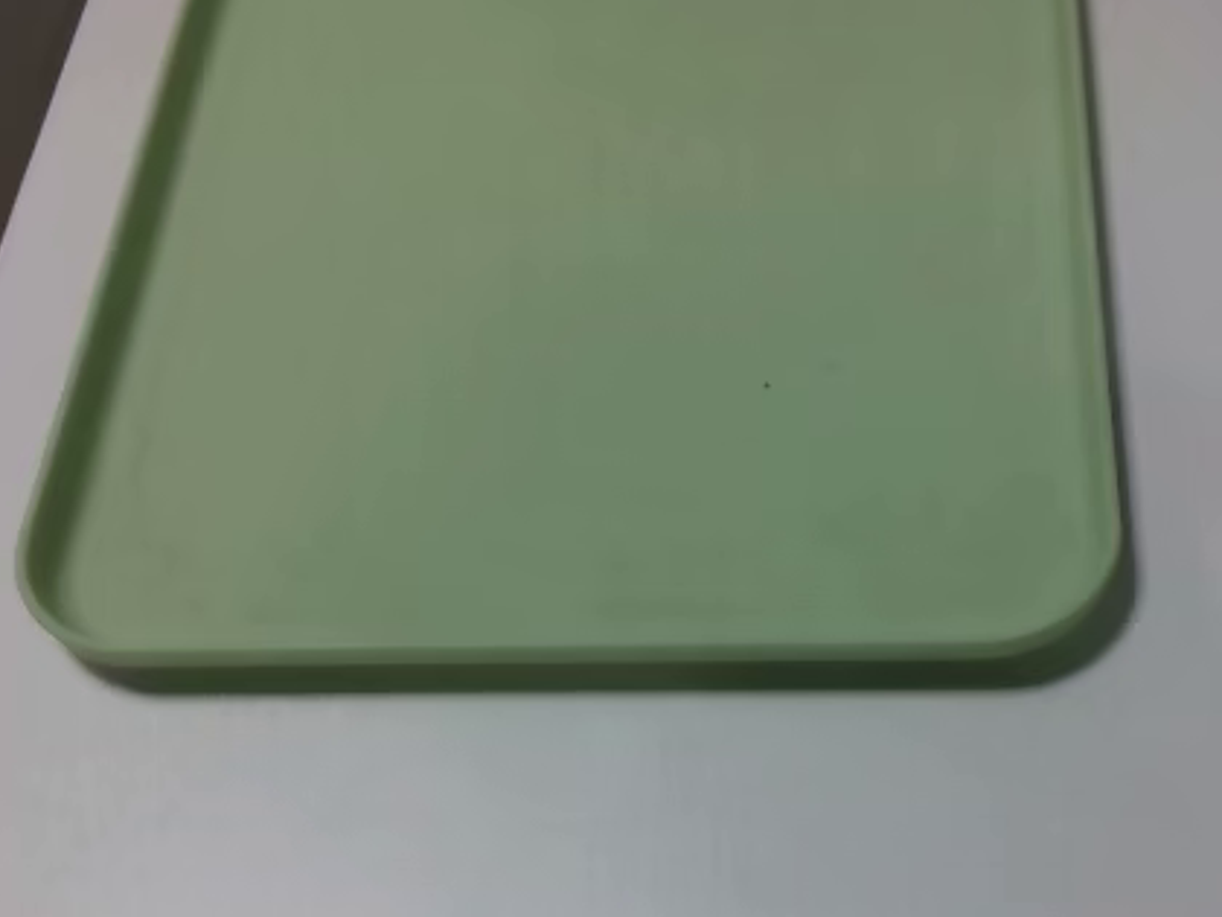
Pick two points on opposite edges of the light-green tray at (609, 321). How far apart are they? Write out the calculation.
Actual span ≈ 26.9 cm
Edges: (91, 327), (1104, 327)
Apparent span = 1104 - 91 = 1013 px
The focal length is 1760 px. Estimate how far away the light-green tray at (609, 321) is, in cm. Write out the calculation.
Distance from the camera = focal length · actual span / apparent span = 1760 · 26.9 / 1013 = 46.7 cm
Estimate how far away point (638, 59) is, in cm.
53.1
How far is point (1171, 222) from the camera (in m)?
0.484
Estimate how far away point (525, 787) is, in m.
0.405
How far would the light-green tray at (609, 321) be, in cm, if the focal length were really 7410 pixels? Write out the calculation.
Distance from the camera = focal length · actual span / apparent span = 7410 · 26.9 / 1013 = 196.8 cm
